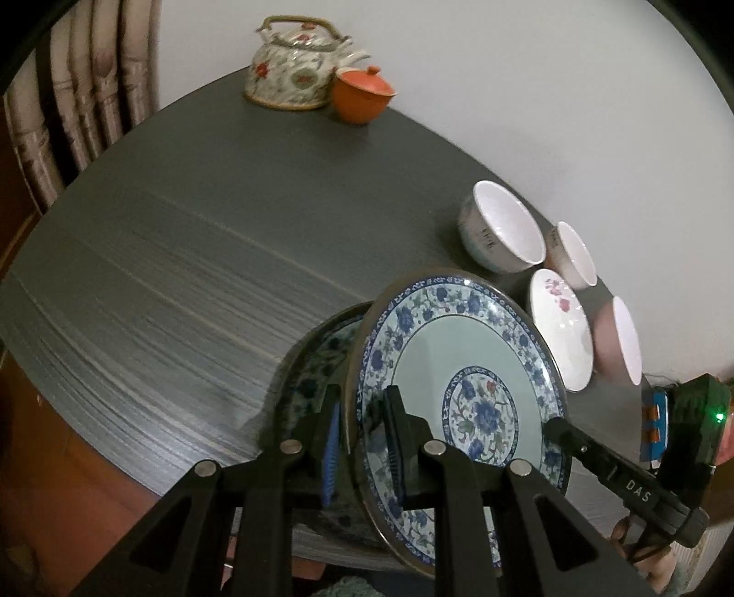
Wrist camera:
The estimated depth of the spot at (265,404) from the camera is 17.3 centimetres.
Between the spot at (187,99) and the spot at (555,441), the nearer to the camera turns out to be the spot at (555,441).
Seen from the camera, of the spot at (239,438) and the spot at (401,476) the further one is the spot at (239,438).
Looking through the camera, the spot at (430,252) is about 28.3 centimetres away.
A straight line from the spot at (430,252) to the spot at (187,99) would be 38.8 centimetres long.
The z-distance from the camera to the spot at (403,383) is 14.0 centimetres.
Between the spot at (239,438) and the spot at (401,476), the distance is 13.2 centimetres.
